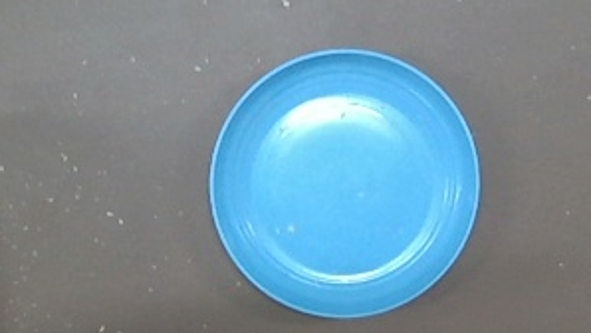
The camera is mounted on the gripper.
<question>Determine whether the blue plate at [346, 177] is narrower than 0.5 m.</question>
<answer>yes</answer>
